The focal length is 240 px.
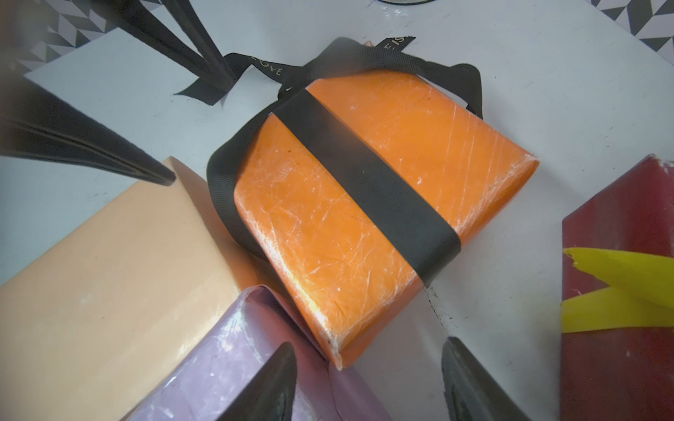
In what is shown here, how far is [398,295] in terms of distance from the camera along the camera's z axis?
4.30 inches

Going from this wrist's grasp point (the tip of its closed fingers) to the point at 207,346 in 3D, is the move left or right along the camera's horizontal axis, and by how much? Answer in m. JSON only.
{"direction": "left", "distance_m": 0.067}

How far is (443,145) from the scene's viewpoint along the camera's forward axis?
0.451 ft

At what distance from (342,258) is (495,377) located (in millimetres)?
134

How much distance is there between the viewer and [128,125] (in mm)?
286

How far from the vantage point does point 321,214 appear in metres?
0.13

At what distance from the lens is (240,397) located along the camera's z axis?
0.06 m

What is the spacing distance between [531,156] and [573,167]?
12.5 cm

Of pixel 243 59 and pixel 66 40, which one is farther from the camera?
pixel 66 40

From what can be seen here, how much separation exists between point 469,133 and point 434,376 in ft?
0.49

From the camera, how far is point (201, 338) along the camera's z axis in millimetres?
126

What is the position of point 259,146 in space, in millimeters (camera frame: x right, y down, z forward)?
(-57, -42, 153)

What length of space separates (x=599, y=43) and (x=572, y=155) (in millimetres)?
144

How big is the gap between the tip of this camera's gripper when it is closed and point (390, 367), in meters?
0.09

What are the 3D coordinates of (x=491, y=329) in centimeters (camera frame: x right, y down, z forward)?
(10.2, 7.5, 16.6)

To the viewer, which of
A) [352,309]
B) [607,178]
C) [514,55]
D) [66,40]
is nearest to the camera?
[352,309]

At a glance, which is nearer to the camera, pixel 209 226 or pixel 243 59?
pixel 209 226

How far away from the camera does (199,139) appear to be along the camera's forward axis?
0.26 metres

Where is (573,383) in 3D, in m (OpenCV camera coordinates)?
(0.133, 0.092, 0.139)

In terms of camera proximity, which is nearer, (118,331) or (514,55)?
(118,331)

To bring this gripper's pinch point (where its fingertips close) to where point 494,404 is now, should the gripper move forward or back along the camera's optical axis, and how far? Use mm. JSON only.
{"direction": "back", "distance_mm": 36}

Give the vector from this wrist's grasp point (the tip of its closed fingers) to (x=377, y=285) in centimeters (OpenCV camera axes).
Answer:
(1.4, -2.0, 1.6)

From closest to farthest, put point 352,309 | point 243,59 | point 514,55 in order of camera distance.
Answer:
point 352,309
point 514,55
point 243,59

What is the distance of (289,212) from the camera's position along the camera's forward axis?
133 mm

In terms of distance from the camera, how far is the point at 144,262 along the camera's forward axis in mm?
146

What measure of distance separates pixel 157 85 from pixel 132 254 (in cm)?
25.8

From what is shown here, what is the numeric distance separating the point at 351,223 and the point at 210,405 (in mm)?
86
